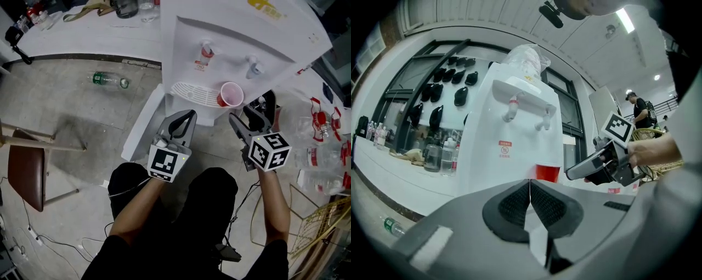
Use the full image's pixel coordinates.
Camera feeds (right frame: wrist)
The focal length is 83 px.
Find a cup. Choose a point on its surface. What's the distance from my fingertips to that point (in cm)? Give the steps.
Where the fingertips would meet: at (534, 176), depth ≈ 11.0 cm
Cup: at (547, 172), depth ≈ 21.6 cm
Forward = object depth - fingertip depth = 21.6 - 11.0 = 10.6 cm
Right of the fingertips ≈ 4.6 cm
Down from the fingertips ≈ 4.0 cm
Distance = √(forward² + right² + down²) = √(10.6² + 4.6² + 4.0²) = 12.2 cm
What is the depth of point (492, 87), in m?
0.196
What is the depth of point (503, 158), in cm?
19.5
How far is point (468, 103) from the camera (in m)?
0.759
